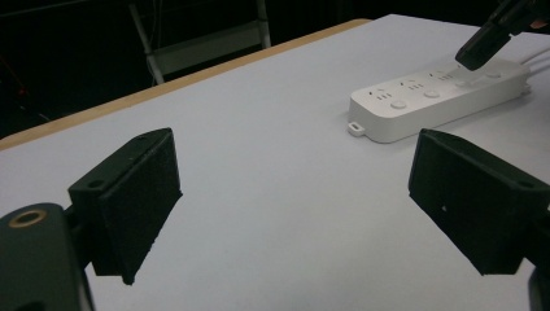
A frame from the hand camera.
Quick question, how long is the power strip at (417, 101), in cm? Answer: 20.4 cm
